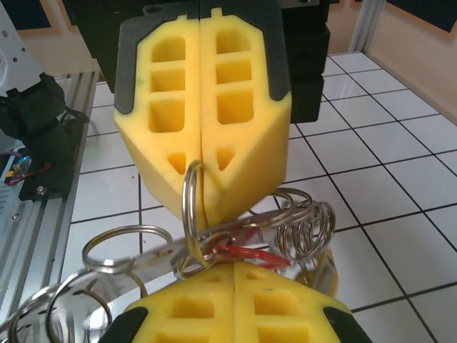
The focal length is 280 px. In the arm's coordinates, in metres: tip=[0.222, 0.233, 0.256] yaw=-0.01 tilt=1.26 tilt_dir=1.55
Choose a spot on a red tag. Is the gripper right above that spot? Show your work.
Red tag: pixel (246, 254)
Where the gripper would land: (234, 278)
Gap right in the image ≈ 0.004 m
Gap up in the image ≈ 0.002 m
Image right, in the arm's axes = (cos(yaw), sin(yaw)) = (cos(-0.01), sin(-0.01)) = (1.000, -0.010)
Image up, in the arm's axes = (-sin(yaw), cos(yaw)) = (0.010, 1.000)
Move = gap right · image right + gap up · image up = 0.004 · (1.000, -0.010) + 0.002 · (0.010, 1.000) = (0.004, 0.002) m
Target = tip + move = (0.222, 0.233) + (0.004, 0.002) = (0.226, 0.235) m
Distance to move = √(0.004² + 0.002²) = 0.004 m
Lined up (within 0.02 m)? 0.004 < 0.02, so yes
